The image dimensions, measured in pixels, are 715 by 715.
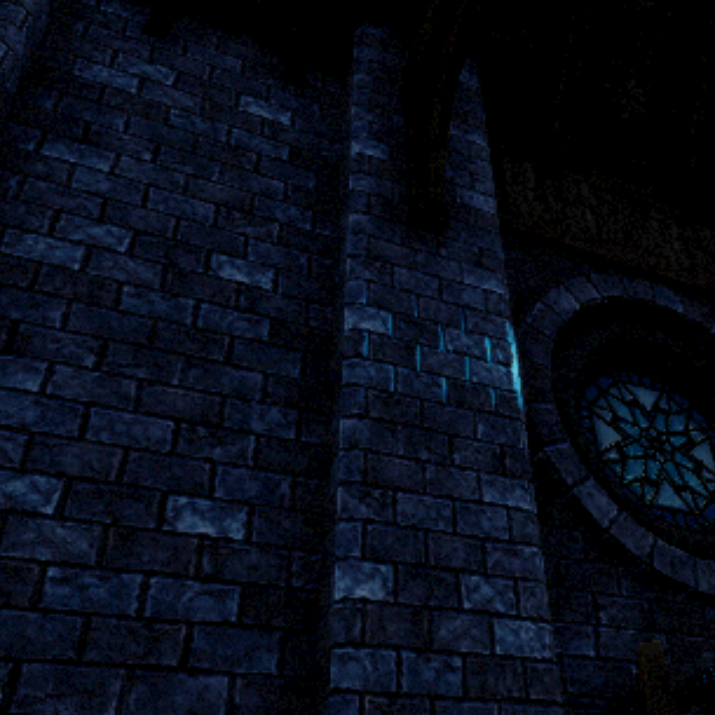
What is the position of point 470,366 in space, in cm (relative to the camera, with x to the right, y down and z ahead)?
(63, 6, 409)

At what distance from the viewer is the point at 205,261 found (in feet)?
14.3

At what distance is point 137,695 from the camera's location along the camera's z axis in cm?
288

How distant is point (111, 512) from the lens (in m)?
3.30

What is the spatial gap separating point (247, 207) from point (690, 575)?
3401 millimetres

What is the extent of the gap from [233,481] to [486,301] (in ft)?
6.13

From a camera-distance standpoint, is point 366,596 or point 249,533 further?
point 249,533

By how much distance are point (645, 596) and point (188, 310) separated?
2951mm

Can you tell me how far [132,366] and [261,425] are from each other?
2.17 ft

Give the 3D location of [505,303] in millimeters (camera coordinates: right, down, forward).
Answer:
(914, -318, 4521)

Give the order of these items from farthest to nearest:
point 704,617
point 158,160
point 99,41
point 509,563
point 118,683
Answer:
1. point 99,41
2. point 158,160
3. point 704,617
4. point 509,563
5. point 118,683

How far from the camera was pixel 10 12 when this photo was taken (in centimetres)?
466

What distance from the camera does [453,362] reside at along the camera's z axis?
4.08 m

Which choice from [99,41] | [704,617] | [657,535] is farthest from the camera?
[99,41]

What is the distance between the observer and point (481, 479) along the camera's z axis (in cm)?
364

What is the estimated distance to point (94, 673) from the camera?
2886 millimetres

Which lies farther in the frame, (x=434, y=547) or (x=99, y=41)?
(x=99, y=41)

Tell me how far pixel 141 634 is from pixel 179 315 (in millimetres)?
1676

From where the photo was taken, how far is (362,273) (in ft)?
14.0

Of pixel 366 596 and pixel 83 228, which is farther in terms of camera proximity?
pixel 83 228

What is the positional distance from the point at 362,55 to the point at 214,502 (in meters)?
3.69

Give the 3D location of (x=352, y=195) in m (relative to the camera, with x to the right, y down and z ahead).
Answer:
(0.00, -0.97, 4.72)

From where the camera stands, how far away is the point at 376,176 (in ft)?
16.0
